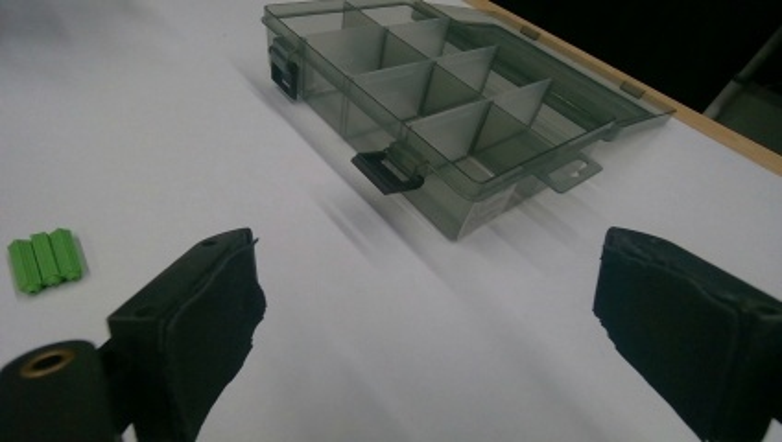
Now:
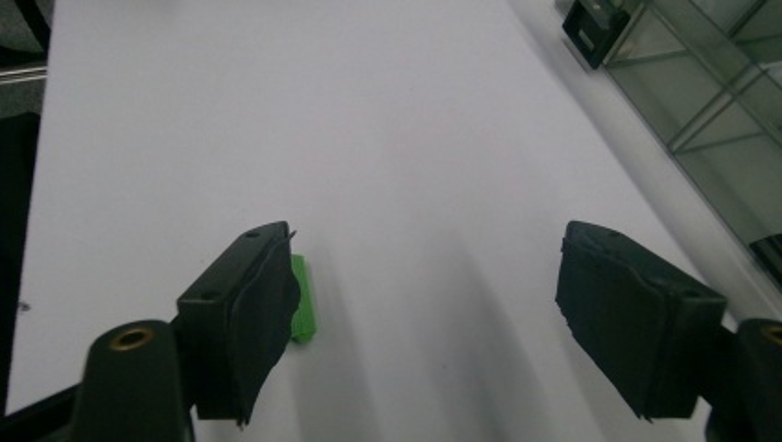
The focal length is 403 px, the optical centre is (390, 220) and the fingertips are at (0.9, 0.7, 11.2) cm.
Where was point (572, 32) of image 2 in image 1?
[279, 81]
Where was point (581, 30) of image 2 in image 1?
[282, 79]
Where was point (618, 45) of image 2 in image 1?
[301, 82]
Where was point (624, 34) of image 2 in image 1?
[299, 74]
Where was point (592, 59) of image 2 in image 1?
[291, 94]
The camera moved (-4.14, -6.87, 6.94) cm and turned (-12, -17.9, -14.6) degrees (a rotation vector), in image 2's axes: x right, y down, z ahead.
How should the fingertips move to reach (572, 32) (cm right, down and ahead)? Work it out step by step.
Same point in image 1: (279, 81)
Lens distortion: small
Without the rotation = (279, 81) rotated by (12, 17.9, 14.6) degrees = (455, -27)
Disparity in x = 455 - 572 = -117 px
Pixels from centre = 455 - 390 = 65 px
Depth = (focal length · move right - pixels from centre · move ahead) / disparity = (403 · (-4.14) - 65 · 6.94) / (-117) = (-1668.42 - 451.1) / (-117) = -2119.52 / (-117) = 18.1 cm
Right of the camera ≈ 8.3 cm
Down from the camera ≈ -8.6 cm
From the fingertips = (right, down, depth) - fingertips = (8.3, -8.6, 18.1) - (0.9, 0.7, 11.2) = (7.4, -9.3, 6.9) cm
Between the fingers? no
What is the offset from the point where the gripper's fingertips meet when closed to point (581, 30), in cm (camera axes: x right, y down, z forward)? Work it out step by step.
Same point in image 1: (282, 79)
Lens distortion: small
Without the rotation = (282, 79) rotated by (12, 17.9, 14.6) degrees = (458, -29)
Disparity in x = 458 - 581 = -123 px
Pixels from centre = 458 - 390 = 68 px
Depth = (focal length · move right - pixels from centre · move ahead) / disparity = (403 · (-4.14) - 68 · 6.94) / (-123) = (-1668.42 - 471.92) / (-123) = -2140.34 / (-123) = 17.4 cm
Right of the camera ≈ 8.4 cm
Down from the camera ≈ -8.3 cm
From the fingertips = (right, down, depth) - fingertips = (8.4, -8.3, 17.4) - (0.9, 0.7, 11.2) = (7.5, -9.0, 6.2) cm
Between the fingers? no
